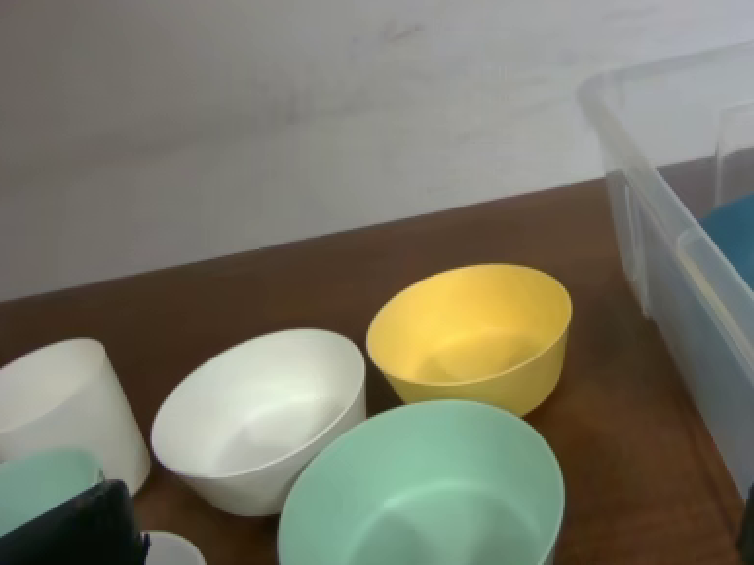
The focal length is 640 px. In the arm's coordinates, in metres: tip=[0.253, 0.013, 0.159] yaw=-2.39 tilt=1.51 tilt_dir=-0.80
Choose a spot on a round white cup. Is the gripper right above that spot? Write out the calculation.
Round white cup: at (265, 404)
Where the gripper would land: below the picture
Offset right in the picture ≈ -0.150 m
Offset up in the picture ≈ 0.238 m
Picture right, in the arm's axes = (cos(yaw), sin(yaw)) = (cos(-2.39), sin(-2.39)) = (-0.731, -0.683)
Picture up, in the arm's axes = (-sin(yaw), cos(yaw)) = (0.683, -0.731)
Move = offset right × picture right + offset up × picture up = -0.150 × (-0.731, -0.683) + 0.238 × (0.683, -0.731) = (0.272, -0.072) m
Target = tip + move = (0.253, 0.013) + (0.272, -0.072) = (0.525, -0.059) m
Length of the move = √(0.272² + (-0.072)²) = 0.281 m
Lined up (within 0.02 m)? 0.281 ≥ 0.02, so no
